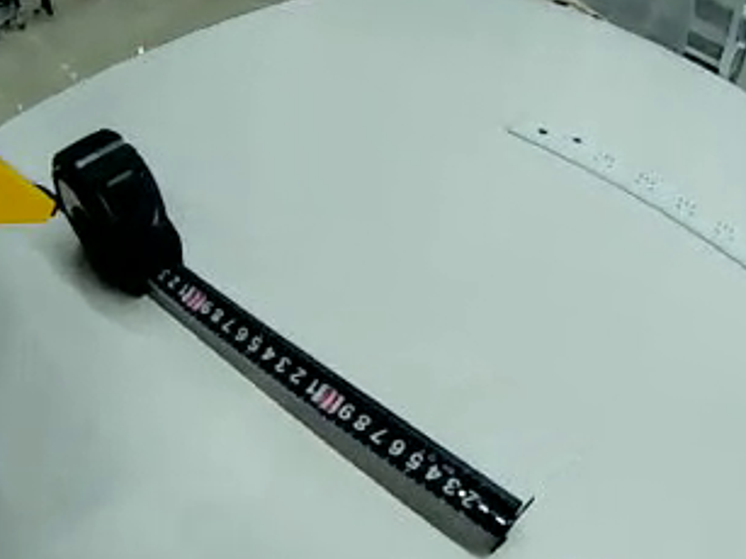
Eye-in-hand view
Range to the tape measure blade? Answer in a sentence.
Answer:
The tape measure blade sits about 23.5 centimeters away.
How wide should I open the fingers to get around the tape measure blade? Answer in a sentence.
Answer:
I'd estimate 2.8 centimeters.
